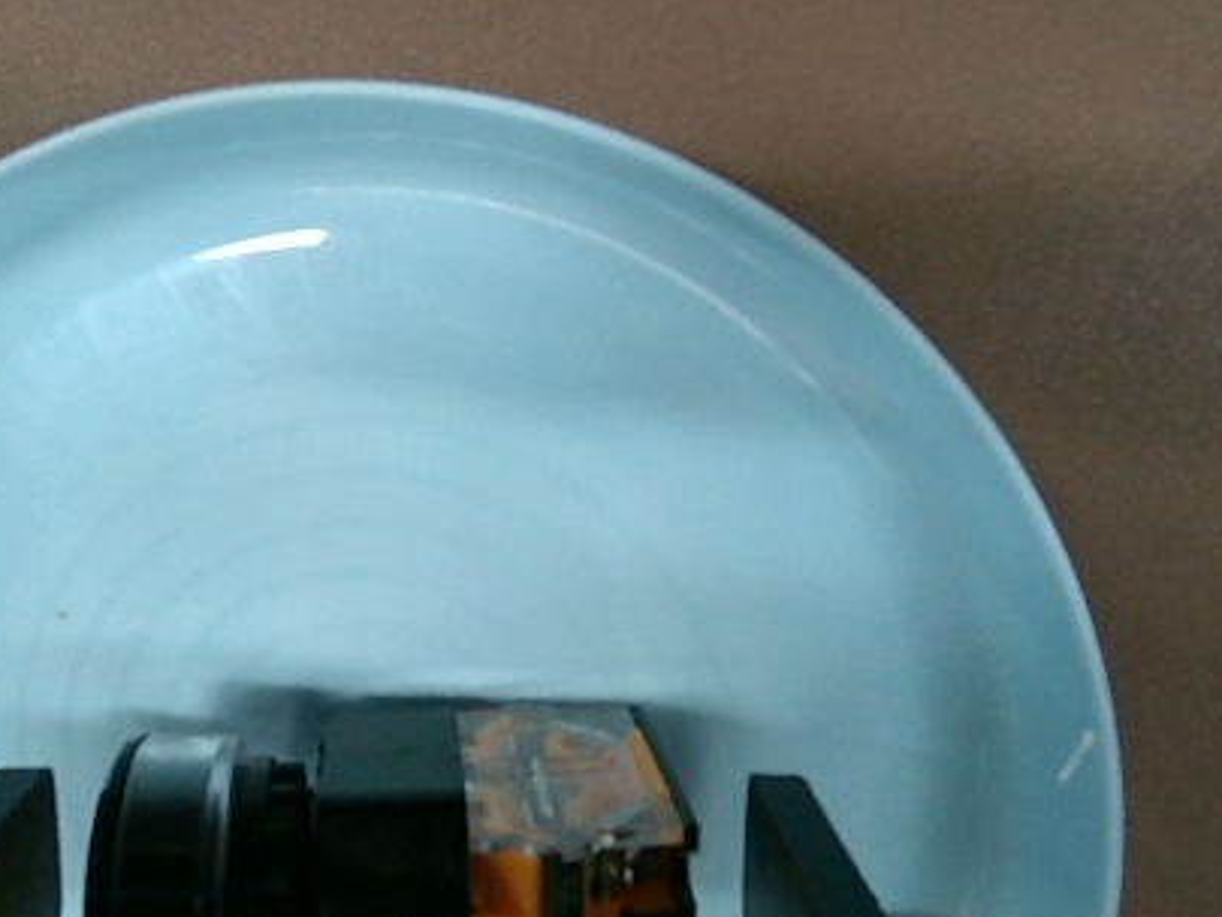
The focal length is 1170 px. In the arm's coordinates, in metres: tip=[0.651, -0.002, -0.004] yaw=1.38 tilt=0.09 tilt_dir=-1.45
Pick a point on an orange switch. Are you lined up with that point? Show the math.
Orange switch: pixel (466, 873)
Where the gripper would land: (401, 838)
Error right in the image ≈ 0.013 m
Error up in the image ≈ 0.014 m, after correcting for the viewing angle (in raw pixels, the point is below the landing spot)
Image right, in the arm's axes = (cos(yaw), sin(yaw)) = (cos(1.38), sin(1.38)) = (0.190, 0.982)
Image up, in the arm's axes = (-sin(yaw), cos(yaw)) = (-0.982, 0.190)
Move = error right * image right + error up * image up = 0.013 * (0.190, 0.982) + 0.014 * (-0.982, 0.190) = (-0.011, 0.015) m
Target = tip + move = (0.651, -0.002) + (-0.011, 0.015) = (0.640, 0.013) m
Distance to move = sqrt((-0.011)^2 + 0.015^2) = 0.019 m
Lined up (within 0.02 m)? 0.019 < 0.02, so yes
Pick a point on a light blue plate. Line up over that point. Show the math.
Light blue plate: pixel (375, 384)
Where the gripper would land: (401, 838)
Error right in the image ≈ 0.000 m
Error up in the image ≈ 0.065 m
Image right, in the arm's axes = (cos(yaw), sin(yaw)) = (cos(1.38), sin(1.38)) = (0.190, 0.982)
Image up, in the arm's axes = (-sin(yaw), cos(yaw)) = (-0.982, 0.190)
Move = error right * image right + error up * image up = 0.000 * (0.190, 0.982) + 0.065 * (-0.982, 0.190) = (-0.064, 0.012) m
Target = tip + move = (0.651, -0.002) + (-0.064, 0.012) = (0.587, 0.010) m
Distance to move = sqrt((-0.064)^2 + 0.012^2) = 0.065 m
Lined up before moving (within 0.02 m)? 0.065 >= 0.02, so no
